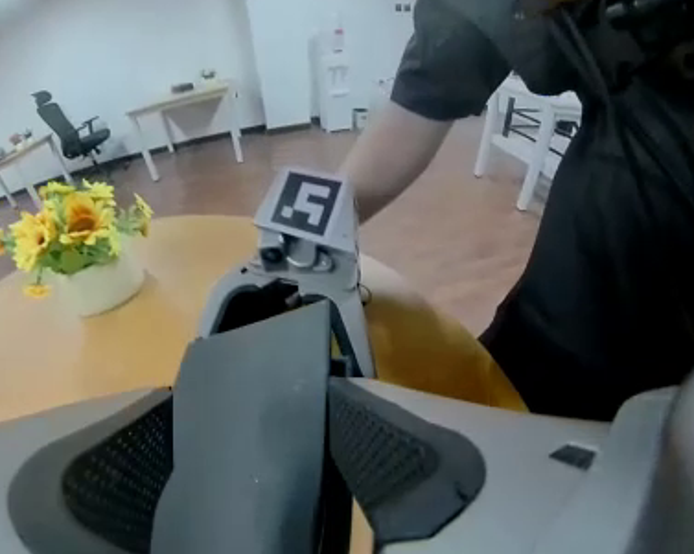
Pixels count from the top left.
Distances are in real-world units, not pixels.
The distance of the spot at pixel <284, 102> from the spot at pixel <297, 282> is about 3.29 meters.
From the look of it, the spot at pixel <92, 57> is 1.62 meters from the camera.
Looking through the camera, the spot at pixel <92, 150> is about 2.25 meters away.
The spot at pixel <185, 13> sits 1.82 meters from the camera.
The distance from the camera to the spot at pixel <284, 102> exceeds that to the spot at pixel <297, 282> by 2.53 meters.
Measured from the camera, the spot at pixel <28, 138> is 1.46 meters away.
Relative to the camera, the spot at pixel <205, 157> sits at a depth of 2.57 meters.
